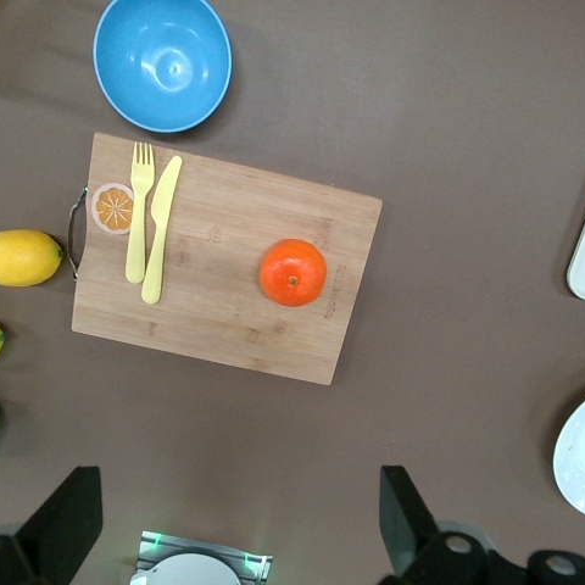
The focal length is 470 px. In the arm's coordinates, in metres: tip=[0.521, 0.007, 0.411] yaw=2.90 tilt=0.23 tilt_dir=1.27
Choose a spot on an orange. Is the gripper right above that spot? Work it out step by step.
Orange: pixel (294, 268)
Going straight down, the gripper lands at: (266, 244)
Error right in the picture ≈ 0.030 m
Error up in the picture ≈ -0.015 m
Picture right, in the arm's axes = (cos(yaw), sin(yaw)) = (cos(2.90), sin(2.90)) = (-0.971, 0.239)
Picture up, in the arm's axes = (-sin(yaw), cos(yaw)) = (-0.239, -0.971)
Move = error right × picture right + error up × picture up = 0.030 × (-0.971, 0.239) + (-0.015) × (-0.239, -0.971) = (-0.026, 0.022) m
New position = tip + move = (0.521, 0.007) + (-0.026, 0.022) = (0.495, 0.029) m
Length of the move = √((-0.026)² + 0.022²) = 0.034 m
Lined up (within 0.02 m)? 0.034 ≥ 0.02, so no
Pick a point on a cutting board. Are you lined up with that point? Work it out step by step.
Cutting board: pixel (234, 210)
Going straight down, the gripper lands at: (266, 244)
Error right in the picture ≈ -0.036 m
Error up in the picture ≈ 0.040 m
Picture right, in the arm's axes = (cos(yaw), sin(yaw)) = (cos(2.90), sin(2.90)) = (-0.971, 0.239)
Picture up, in the arm's axes = (-sin(yaw), cos(yaw)) = (-0.239, -0.971)
Move = error right × picture right + error up × picture up = -0.036 × (-0.971, 0.239) + 0.040 × (-0.239, -0.971) = (0.025, -0.047) m
New position = tip + move = (0.521, 0.007) + (0.025, -0.047) = (0.546, -0.040) m
Length of the move = √(0.025² + (-0.047)²) = 0.053 m
Lined up (within 0.02 m)? 0.053 ≥ 0.02, so no
